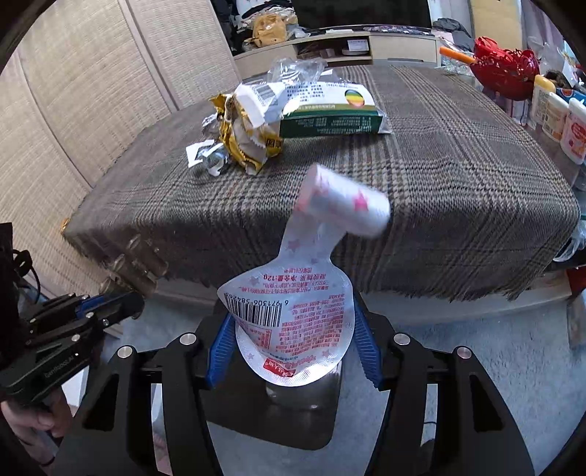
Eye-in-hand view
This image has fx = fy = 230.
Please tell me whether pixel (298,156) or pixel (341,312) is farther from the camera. Pixel (298,156)
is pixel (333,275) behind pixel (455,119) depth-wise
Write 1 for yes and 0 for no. 0
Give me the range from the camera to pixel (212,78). 0.831 m
